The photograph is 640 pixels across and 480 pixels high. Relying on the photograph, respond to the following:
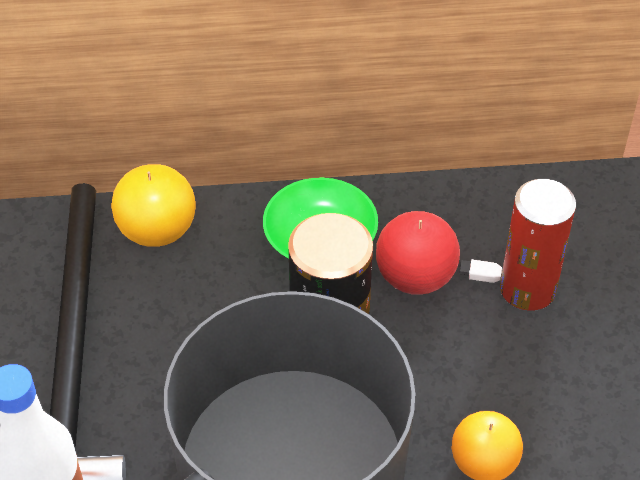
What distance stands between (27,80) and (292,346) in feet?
2.05

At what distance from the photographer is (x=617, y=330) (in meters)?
1.23

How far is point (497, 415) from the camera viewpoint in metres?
1.11

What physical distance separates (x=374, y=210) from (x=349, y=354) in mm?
191

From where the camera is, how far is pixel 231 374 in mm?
1171

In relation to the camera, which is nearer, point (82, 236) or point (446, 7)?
point (82, 236)

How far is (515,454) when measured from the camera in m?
1.10

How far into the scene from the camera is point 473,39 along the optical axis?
1627mm

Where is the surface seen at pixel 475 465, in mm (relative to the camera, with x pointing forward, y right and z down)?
(1096, 129, 187)

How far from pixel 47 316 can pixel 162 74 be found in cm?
47.7

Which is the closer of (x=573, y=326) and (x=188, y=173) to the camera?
(x=573, y=326)

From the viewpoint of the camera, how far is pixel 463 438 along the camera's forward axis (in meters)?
1.10

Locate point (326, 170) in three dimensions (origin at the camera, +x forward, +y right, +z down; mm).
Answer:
(1788, 9, -94)

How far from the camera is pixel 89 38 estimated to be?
61.84 inches

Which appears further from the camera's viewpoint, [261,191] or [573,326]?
[261,191]

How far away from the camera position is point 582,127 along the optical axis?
1.77m

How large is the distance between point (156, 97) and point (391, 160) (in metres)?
0.34
